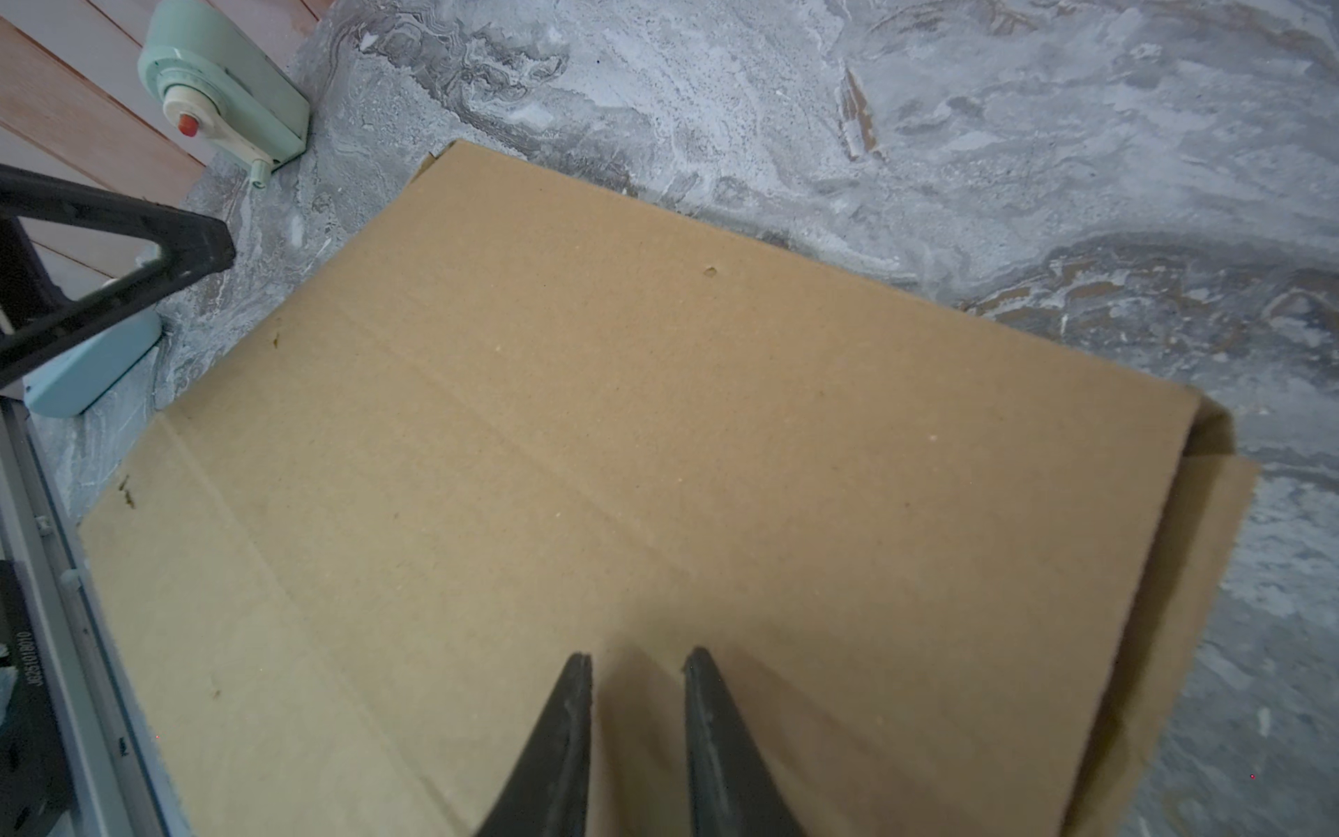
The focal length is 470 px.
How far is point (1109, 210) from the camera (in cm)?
16.5
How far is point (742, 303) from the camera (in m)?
0.14
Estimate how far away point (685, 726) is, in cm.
9.8
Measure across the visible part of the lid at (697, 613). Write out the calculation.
True size: about 33.3 cm
Opposite edges: (149, 426), (1145, 766)
Size in pixels = sqrt((1145 - 149)^2 + (766 - 426)^2) = 1052 px
